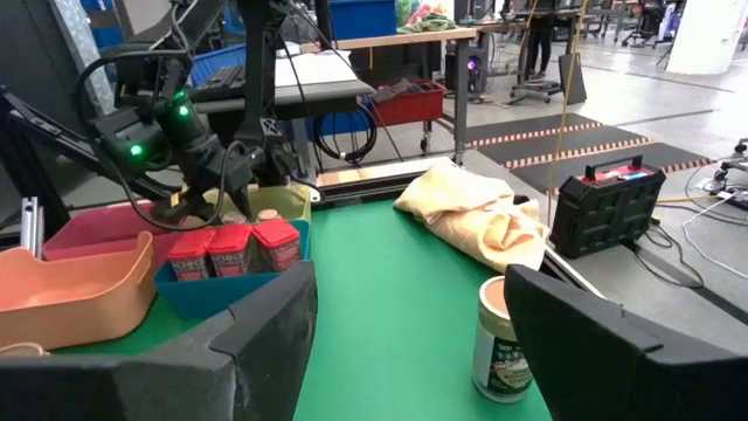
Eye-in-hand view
**If I want the fingers aimed exactly at the blue bin at (223, 287), how do I shift them without going forward?**
left 20.1cm and down 19.2cm

**What is the projected distance from the fingertips to the blue bin at (223, 287) along the approach direction?**
30.3cm

